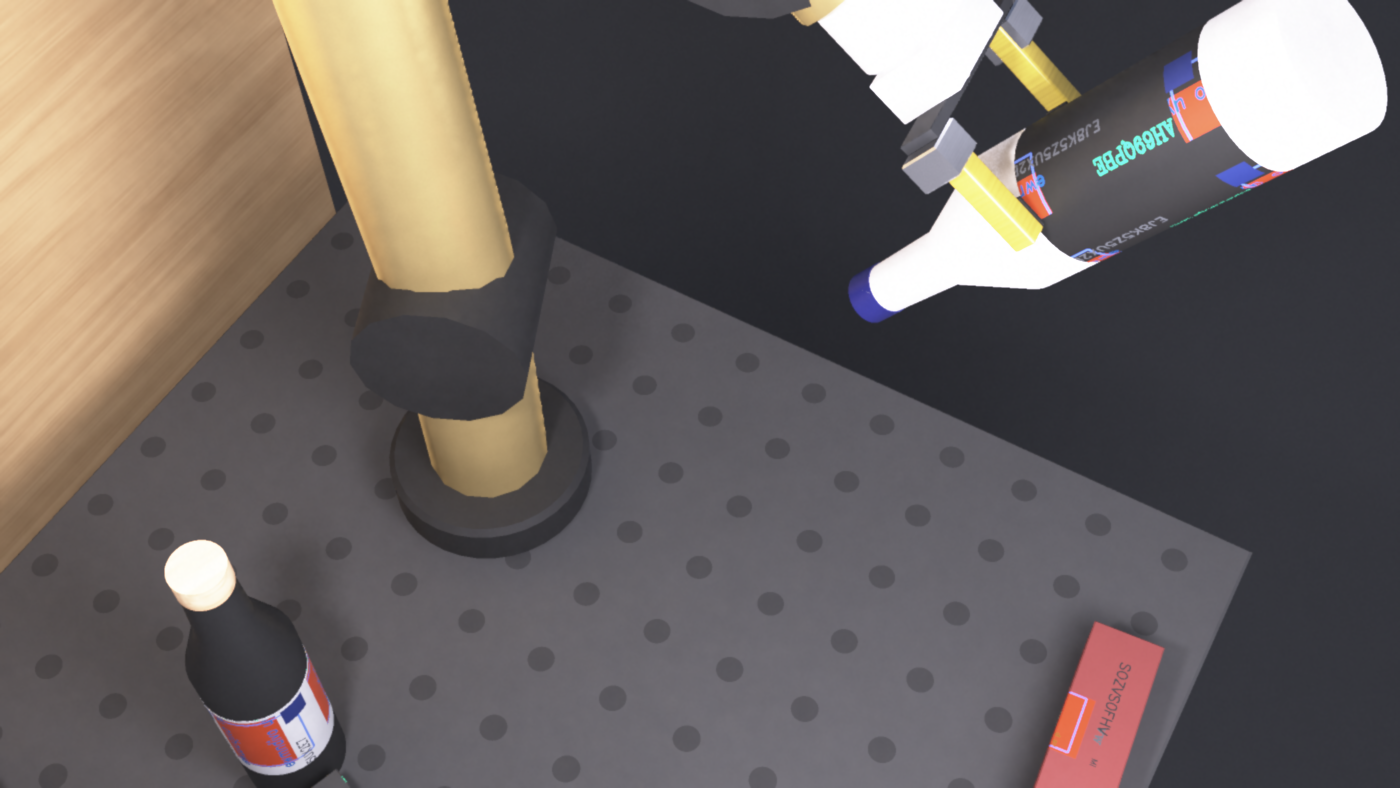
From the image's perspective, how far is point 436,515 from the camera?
1038mm

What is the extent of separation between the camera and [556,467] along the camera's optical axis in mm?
1058

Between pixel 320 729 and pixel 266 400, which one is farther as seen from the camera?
pixel 266 400

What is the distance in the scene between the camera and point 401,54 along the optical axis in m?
0.742

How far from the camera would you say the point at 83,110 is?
1073 millimetres

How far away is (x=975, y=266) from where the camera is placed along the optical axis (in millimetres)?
828

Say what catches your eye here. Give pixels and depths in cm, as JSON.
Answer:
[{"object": "bottle", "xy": [1154, 149], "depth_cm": 72.8}]

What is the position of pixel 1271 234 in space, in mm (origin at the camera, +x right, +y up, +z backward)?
(772, 215, -2205)

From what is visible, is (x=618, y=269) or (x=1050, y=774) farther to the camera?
(x=618, y=269)

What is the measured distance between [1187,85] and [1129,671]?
0.398 meters

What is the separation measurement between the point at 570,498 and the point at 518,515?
3.6 cm

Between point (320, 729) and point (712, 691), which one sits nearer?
point (320, 729)

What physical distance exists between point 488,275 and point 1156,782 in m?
1.176

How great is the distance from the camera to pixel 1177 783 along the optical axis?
5.790ft

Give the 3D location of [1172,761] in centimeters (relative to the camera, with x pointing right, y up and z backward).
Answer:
(51.5, -40.0, -177.9)

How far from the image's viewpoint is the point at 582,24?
245.1cm

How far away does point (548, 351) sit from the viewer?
45.47 inches

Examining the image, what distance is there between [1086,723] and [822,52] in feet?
5.310
